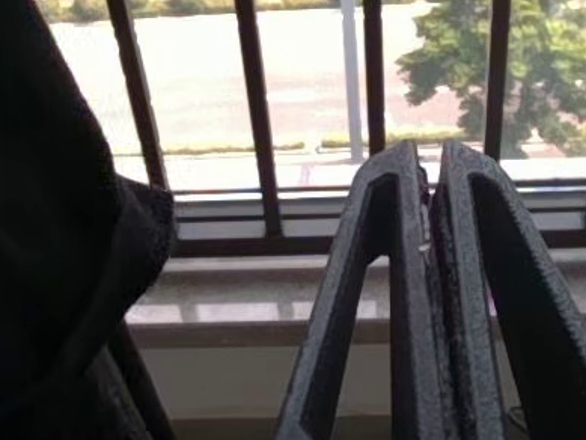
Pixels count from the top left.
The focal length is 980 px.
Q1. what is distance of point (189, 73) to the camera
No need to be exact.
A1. About 114 cm.

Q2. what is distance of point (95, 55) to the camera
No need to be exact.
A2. About 112 cm.

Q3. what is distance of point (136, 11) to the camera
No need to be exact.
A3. About 108 cm.

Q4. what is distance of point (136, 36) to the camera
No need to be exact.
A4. About 110 cm.

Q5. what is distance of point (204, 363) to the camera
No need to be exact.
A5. About 128 cm.

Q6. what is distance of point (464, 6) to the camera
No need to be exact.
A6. About 106 cm.

